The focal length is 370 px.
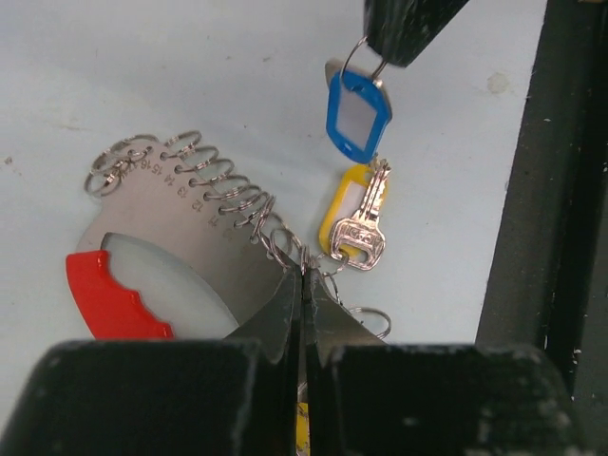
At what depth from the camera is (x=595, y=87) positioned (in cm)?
19.9

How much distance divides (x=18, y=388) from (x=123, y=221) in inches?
3.48

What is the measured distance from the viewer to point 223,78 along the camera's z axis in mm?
196

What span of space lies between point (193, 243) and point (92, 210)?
57mm

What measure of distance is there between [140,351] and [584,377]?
192 mm

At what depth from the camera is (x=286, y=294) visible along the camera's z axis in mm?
112

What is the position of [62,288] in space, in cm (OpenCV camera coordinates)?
(-11.8, 2.8, 17.7)

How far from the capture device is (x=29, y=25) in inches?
8.19

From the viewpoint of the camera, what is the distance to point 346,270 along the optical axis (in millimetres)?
174

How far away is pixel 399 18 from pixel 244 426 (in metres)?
0.089

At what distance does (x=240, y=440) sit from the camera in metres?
0.033

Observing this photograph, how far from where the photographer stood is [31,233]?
18.4 cm

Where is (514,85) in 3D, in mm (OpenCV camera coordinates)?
(107, -75, 190)

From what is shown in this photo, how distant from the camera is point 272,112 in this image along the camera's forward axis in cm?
19.1

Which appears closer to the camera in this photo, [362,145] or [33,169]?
[362,145]

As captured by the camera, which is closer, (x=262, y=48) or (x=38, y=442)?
(x=38, y=442)

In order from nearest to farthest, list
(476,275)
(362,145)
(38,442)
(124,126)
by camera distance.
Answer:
(38,442) < (362,145) < (476,275) < (124,126)
